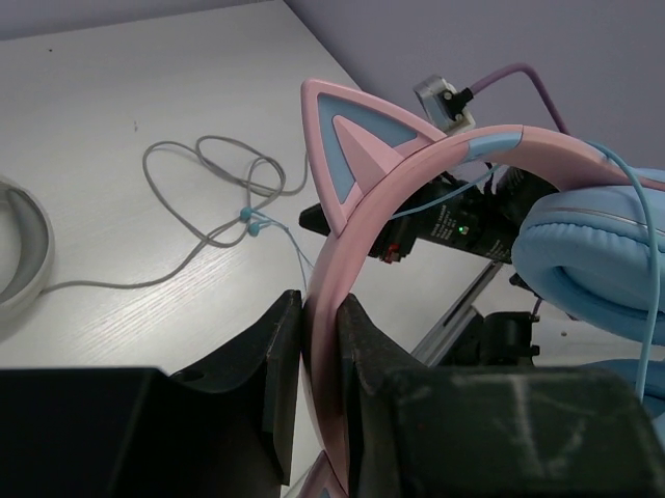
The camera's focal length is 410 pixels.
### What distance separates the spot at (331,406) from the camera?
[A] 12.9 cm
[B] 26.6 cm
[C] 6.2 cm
A

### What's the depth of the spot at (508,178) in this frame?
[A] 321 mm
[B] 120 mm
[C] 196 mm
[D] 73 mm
A

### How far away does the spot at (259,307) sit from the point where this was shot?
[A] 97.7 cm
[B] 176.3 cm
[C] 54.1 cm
C

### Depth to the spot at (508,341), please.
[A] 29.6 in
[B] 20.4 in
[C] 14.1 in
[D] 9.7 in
B

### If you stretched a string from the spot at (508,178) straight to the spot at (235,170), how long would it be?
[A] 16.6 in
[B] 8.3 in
A

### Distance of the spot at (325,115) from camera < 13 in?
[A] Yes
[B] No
A

